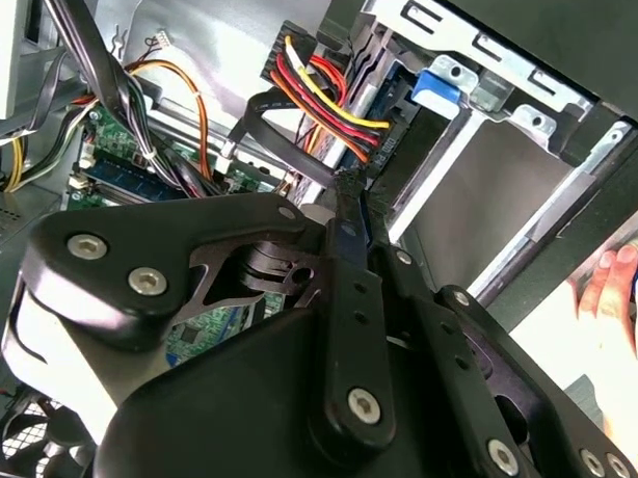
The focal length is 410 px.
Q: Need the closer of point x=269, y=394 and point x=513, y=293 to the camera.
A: Point x=269, y=394.
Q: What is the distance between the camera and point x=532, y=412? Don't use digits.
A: Nine centimetres.
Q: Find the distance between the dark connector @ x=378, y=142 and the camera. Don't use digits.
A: Fifteen centimetres.
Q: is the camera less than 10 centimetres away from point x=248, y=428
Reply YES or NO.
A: YES.
